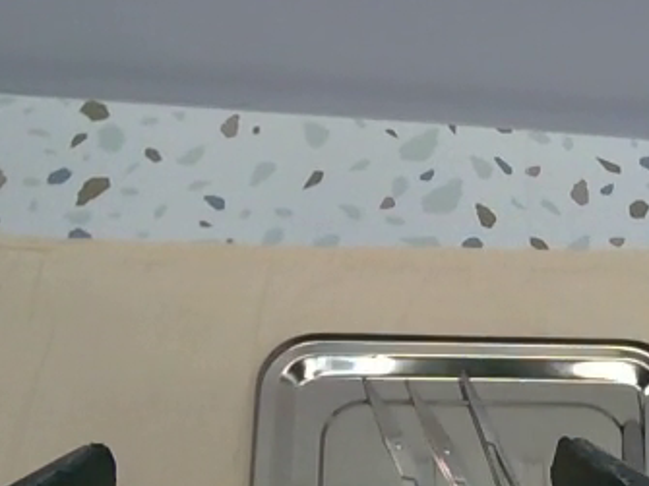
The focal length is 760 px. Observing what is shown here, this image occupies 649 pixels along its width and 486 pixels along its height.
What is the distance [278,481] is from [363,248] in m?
0.154

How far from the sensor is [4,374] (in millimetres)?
432

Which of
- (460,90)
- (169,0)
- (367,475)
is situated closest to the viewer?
(367,475)

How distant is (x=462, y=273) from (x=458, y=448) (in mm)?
111

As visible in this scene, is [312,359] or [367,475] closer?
[367,475]

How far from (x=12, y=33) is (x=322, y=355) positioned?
309 millimetres

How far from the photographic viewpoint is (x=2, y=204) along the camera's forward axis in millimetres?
499

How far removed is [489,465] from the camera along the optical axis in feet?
1.292

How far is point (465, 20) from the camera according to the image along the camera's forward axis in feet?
1.585

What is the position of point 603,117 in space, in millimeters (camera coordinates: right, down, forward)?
(197, -89, 532)

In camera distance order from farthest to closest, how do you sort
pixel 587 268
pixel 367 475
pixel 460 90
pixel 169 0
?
pixel 460 90 → pixel 169 0 → pixel 587 268 → pixel 367 475

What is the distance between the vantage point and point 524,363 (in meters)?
0.425

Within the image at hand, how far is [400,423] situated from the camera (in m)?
0.409

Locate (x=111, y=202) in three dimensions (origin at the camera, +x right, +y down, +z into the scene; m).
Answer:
(-0.135, -0.025, 0.498)

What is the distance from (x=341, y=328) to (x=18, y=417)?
0.186m

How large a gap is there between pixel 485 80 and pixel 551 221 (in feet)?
0.361

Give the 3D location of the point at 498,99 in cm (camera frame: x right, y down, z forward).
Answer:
(12.2, -10.0, 53.6)

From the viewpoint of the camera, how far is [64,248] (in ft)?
1.560

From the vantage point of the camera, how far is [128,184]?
0.506 meters

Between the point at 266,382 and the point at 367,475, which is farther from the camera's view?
the point at 266,382

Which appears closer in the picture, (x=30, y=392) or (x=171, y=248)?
(x=30, y=392)

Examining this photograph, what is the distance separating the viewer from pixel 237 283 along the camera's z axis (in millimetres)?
461

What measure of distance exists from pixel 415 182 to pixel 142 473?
0.817 feet
